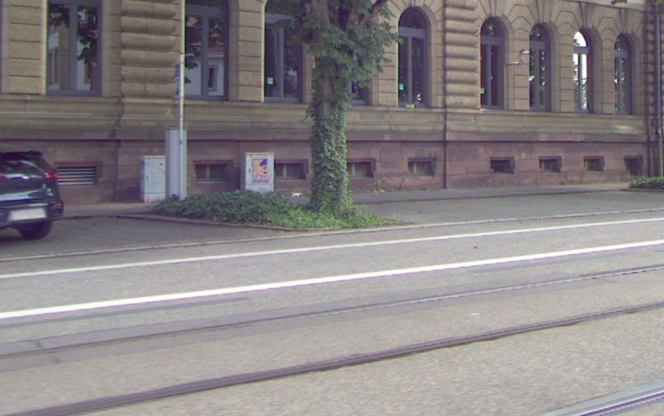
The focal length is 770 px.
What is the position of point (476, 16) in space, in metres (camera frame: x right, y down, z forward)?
(4.67, -5.94, 24.33)

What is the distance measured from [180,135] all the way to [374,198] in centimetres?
553

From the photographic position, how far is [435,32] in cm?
2348

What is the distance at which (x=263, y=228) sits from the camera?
13.8 m

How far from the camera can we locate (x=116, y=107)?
18461mm

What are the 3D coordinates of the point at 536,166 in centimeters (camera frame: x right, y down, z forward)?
(693, -137, 2594)

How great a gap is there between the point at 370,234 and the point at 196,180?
7.64 metres

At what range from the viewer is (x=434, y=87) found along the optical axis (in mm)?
23593

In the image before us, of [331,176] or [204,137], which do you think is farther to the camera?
[204,137]

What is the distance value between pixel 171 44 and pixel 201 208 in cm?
556

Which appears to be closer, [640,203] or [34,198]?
[34,198]

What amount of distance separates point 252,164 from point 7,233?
25.3 ft

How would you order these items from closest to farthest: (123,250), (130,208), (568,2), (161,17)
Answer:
(123,250) → (130,208) → (161,17) → (568,2)

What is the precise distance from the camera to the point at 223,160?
1999 cm

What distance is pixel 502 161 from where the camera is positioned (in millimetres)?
25378

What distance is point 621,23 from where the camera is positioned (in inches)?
1108

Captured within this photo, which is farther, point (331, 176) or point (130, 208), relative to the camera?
point (130, 208)

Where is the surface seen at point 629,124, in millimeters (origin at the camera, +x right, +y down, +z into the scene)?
(11169, -3004, 28522)

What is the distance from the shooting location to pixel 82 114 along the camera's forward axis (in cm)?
1798

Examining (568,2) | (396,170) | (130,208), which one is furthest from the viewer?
(568,2)

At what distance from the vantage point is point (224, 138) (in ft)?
65.2

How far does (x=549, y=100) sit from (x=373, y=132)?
8036 mm

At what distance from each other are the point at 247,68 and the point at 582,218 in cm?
956
